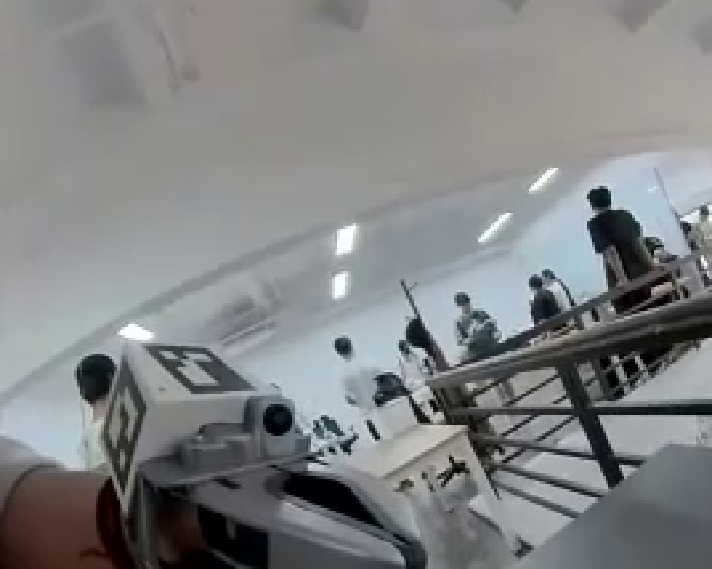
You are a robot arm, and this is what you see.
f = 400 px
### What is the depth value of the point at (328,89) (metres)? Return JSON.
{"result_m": 3.41}

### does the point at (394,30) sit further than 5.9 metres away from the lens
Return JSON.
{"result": false}

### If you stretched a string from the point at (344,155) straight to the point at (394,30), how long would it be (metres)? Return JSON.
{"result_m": 1.35}

